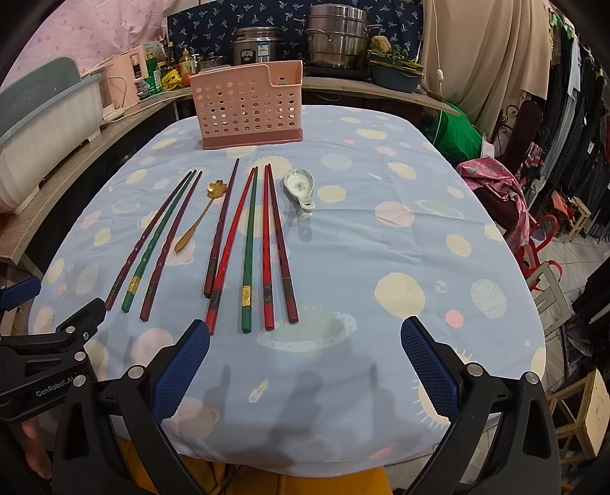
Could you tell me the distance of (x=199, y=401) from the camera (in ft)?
0.44

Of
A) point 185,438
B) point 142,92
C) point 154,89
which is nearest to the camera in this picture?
point 185,438

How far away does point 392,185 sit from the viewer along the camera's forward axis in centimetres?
29.5

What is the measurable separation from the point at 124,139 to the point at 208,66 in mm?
705

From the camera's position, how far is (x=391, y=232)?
0.784 feet

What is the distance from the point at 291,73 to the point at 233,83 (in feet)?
0.35

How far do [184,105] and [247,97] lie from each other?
695mm

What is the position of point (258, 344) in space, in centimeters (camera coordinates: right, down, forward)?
(-3.6, 6.6, 16.5)

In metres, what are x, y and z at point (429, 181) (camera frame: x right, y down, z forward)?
(0.185, -0.112, 0.310)

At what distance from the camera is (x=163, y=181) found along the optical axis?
1.021 ft

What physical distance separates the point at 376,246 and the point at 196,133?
0.47m

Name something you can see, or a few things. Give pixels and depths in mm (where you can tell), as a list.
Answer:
- white ceramic spoon (300, 187): 284 mm
- rice cooker (257, 45)
- stacked steel steamer pot (337, 36)

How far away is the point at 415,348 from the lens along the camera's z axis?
0.311 ft

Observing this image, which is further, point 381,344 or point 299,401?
point 381,344

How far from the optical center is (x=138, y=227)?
0.808ft

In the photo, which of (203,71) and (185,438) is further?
(203,71)

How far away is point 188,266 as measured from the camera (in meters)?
0.21

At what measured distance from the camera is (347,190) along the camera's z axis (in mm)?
284
